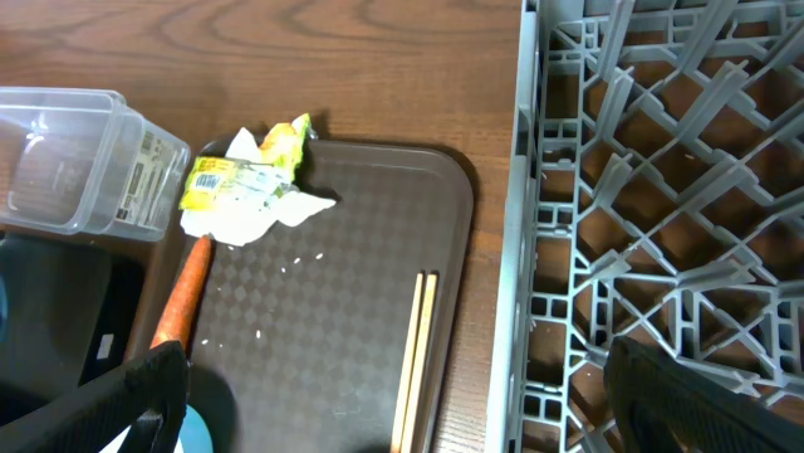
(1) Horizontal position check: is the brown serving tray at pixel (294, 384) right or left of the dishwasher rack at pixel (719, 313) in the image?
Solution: left
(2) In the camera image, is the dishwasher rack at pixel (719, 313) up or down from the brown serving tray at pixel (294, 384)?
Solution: up
